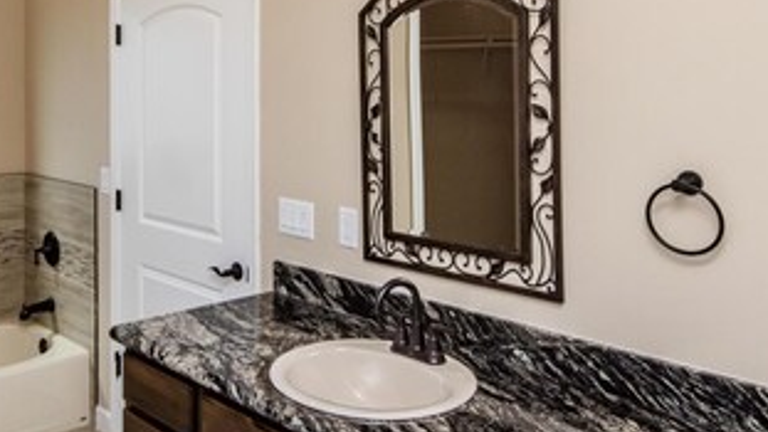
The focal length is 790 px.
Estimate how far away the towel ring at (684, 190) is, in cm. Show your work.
Edge pixels: (662, 183), (708, 255)
Real size ≈ 17.9 cm
Size in pixels = √((708 - 662)² + (255 - 183)²) = 85 px
Depth = focal length · real size / size in pixels = 790 · 17.9 / 85 = 166.4 cm
